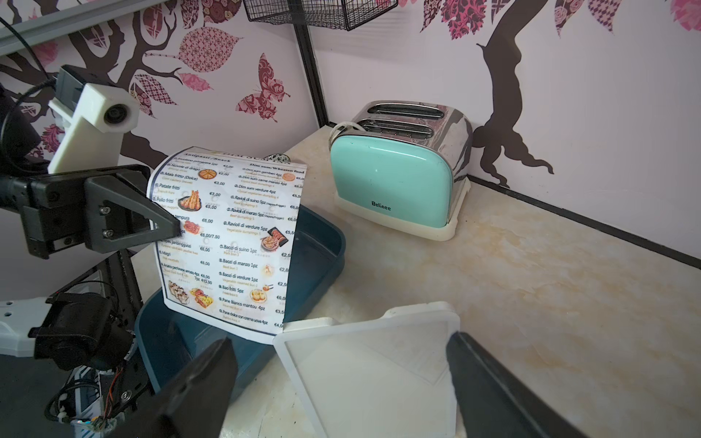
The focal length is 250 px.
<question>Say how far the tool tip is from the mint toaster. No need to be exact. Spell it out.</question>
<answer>three hundred sixty-two millimetres</answer>
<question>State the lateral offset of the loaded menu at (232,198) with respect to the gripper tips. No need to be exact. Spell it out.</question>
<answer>one hundred four millimetres left</answer>
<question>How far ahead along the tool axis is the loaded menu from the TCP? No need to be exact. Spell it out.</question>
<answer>one hundred forty-six millimetres</answer>
